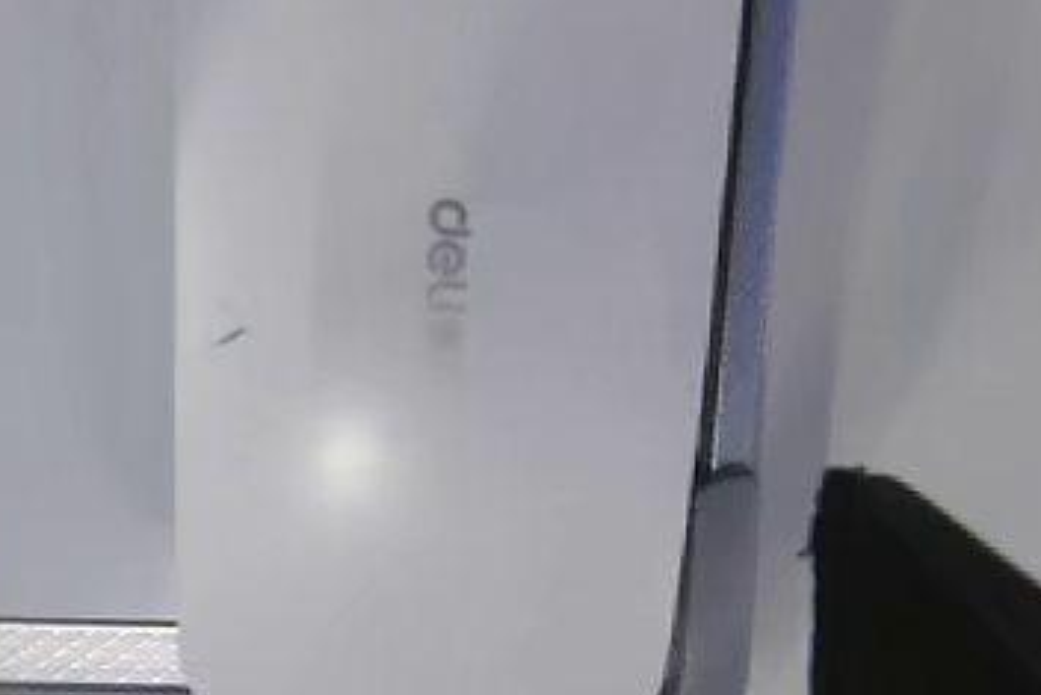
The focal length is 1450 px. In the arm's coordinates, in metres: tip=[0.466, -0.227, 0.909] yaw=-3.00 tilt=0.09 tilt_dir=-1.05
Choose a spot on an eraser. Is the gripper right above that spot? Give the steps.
Eraser: pixel (459, 202)
Spot straight below the gripper: (397, 356)
Gap right in the image ≈ 0.007 m
Gap up in the image ≈ 0.018 m
Image right, in the arm's axes = (cos(yaw), sin(yaw)) = (cos(-3.00), sin(-3.00)) = (-0.990, -0.141)
Image up, in the arm's axes = (-sin(yaw), cos(yaw)) = (0.141, -0.990)
Move = gap right × image right + gap up × image up = 0.007 × (-0.990, -0.141) + 0.018 × (0.141, -0.990) = (-0.004, -0.019) m
Target = tip + move = (0.466, -0.227) + (-0.004, -0.019) = (0.462, -0.246) m
Distance to move = √((-0.004)² + (-0.019)²) = 0.019 m
Lined up (within 0.02 m)? 0.019 < 0.02, so yes
